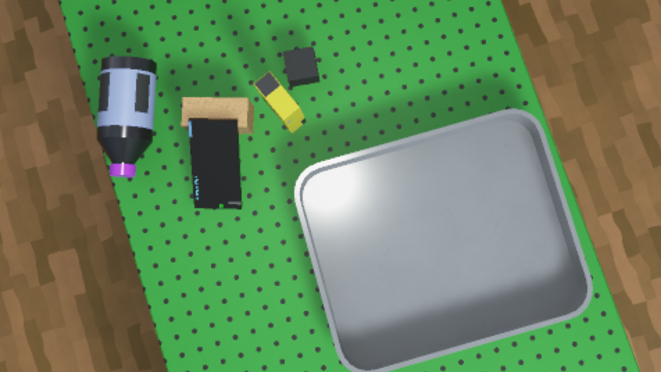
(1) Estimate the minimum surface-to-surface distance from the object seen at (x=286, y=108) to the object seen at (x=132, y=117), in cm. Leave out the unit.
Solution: 12.8
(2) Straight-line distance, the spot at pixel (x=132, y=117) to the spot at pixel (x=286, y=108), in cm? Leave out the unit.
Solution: 18.8
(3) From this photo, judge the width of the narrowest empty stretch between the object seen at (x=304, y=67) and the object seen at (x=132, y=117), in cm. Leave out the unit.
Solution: 15.3
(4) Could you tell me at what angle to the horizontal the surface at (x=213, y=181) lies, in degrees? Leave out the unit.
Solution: 32
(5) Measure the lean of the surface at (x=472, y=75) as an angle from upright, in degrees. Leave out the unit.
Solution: 90
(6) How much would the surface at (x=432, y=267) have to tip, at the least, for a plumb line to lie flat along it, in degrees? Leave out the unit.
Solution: 90
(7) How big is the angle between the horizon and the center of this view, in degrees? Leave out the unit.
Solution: 84
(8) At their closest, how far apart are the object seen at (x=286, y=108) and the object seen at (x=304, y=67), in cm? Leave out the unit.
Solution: 1.2
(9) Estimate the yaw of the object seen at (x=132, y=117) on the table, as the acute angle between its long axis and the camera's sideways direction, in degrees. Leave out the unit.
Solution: 89
